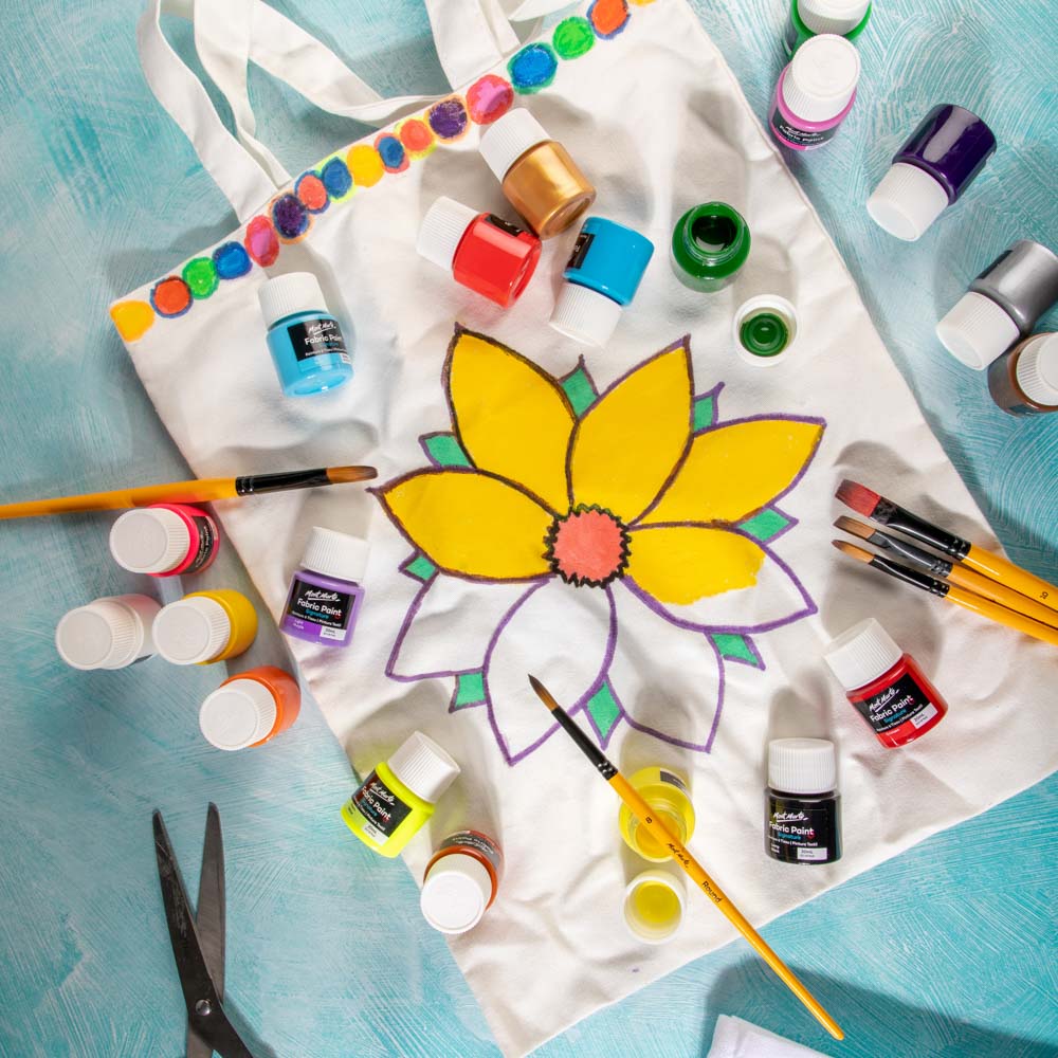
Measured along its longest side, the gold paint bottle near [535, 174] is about 2.1 inches.
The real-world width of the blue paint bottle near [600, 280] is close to 1.2 inches.
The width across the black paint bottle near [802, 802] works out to 1.2 inches.
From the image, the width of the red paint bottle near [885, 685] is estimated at 1.2 inches.
